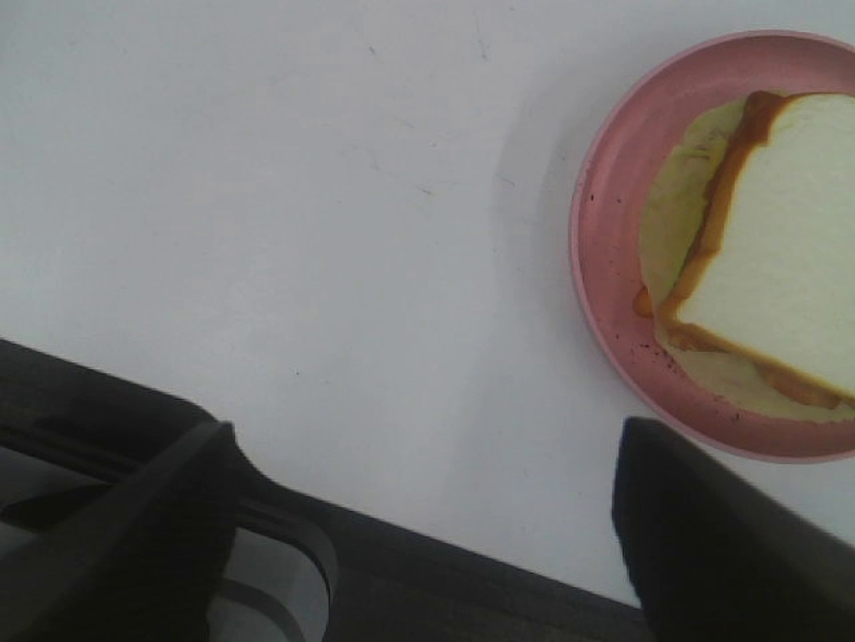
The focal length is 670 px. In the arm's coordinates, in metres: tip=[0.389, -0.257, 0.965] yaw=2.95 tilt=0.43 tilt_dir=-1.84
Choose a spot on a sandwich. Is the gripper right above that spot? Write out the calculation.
Sandwich: pixel (782, 241)
Going straight down, the gripper lands at: (401, 384)
Error right in the image ≈ 0.168 m
Error up in the image ≈ 0.067 m
Image right, in the arm's axes = (cos(yaw), sin(yaw)) = (cos(2.95), sin(2.95)) = (-0.982, 0.190)
Image up, in the arm's axes = (-sin(yaw), cos(yaw)) = (-0.190, -0.982)
Move = error right × image right + error up × image up = 0.168 × (-0.982, 0.190) + 0.067 × (-0.190, -0.982) = (-0.178, -0.034) m
New position = tip + move = (0.389, -0.257) + (-0.178, -0.034) = (0.211, -0.291) m
Distance to move = √((-0.178)² + (-0.034)²) = 0.181 m
Lined up (within 0.02 m)? 0.181 ≥ 0.02, so no
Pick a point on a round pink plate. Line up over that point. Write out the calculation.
Round pink plate: pixel (608, 268)
Going straight down, the gripper lands at: (401, 384)
Error right in the image ≈ 0.105 m
Error up in the image ≈ 0.060 m
Image right, in the arm's axes = (cos(yaw), sin(yaw)) = (cos(2.95), sin(2.95)) = (-0.982, 0.190)
Image up, in the arm's axes = (-sin(yaw), cos(yaw)) = (-0.190, -0.982)
Move = error right × image right + error up × image up = 0.105 × (-0.982, 0.190) + 0.060 × (-0.190, -0.982) = (-0.115, -0.039) m
New position = tip + move = (0.389, -0.257) + (-0.115, -0.039) = (0.274, -0.296) m
Distance to move = √((-0.115)² + (-0.039)²) = 0.121 m
Lined up before moving (within 0.02 m)? 0.121 ≥ 0.02, so no
